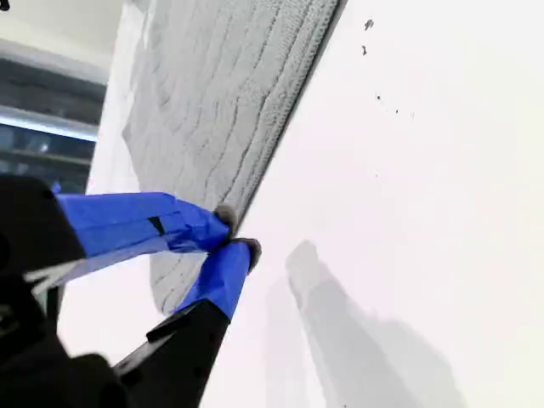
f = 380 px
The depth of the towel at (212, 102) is 22 centimeters.
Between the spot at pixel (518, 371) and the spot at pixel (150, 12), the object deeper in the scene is the spot at pixel (150, 12).
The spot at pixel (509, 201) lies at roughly 8 centimeters from the camera.
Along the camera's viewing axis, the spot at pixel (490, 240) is 9 centimeters out.
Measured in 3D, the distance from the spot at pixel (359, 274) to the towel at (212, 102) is 15 centimeters.
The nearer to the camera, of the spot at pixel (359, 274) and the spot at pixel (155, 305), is the spot at pixel (359, 274).
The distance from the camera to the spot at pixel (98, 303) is 43 centimeters.
